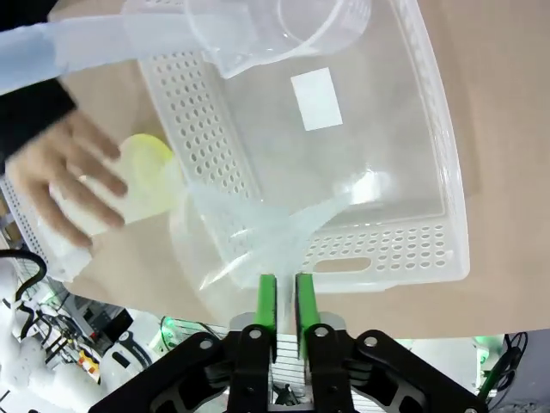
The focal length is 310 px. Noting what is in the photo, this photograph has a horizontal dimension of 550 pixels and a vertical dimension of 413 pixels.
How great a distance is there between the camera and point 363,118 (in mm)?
253

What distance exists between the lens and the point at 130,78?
13.00 inches

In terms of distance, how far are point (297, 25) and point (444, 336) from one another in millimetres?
376

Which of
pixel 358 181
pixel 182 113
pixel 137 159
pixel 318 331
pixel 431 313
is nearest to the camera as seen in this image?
pixel 318 331

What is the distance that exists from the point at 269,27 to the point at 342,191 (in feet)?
0.555

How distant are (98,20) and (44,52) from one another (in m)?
0.040

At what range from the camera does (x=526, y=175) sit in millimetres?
208

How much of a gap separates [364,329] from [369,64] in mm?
305

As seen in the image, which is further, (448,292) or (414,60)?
(448,292)

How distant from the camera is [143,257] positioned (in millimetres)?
493

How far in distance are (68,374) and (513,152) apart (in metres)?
0.960

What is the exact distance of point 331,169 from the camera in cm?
28.8

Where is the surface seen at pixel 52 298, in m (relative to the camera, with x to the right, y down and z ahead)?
(-1.330, 0.512, 1.439)

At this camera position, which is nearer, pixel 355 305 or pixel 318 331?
pixel 318 331

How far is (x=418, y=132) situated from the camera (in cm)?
23.8

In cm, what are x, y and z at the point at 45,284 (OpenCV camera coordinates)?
(-137.2, 42.4, 142.7)

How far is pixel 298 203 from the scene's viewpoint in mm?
320

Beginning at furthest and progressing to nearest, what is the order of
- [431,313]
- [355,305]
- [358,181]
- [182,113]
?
[355,305]
[431,313]
[358,181]
[182,113]

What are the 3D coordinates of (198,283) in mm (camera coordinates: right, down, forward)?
(-123, 110, 461)

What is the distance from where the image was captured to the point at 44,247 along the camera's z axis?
2.108 feet

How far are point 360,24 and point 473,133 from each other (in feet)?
0.424

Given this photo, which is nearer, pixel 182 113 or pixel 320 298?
pixel 182 113

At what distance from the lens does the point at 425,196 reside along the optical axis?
26.0cm
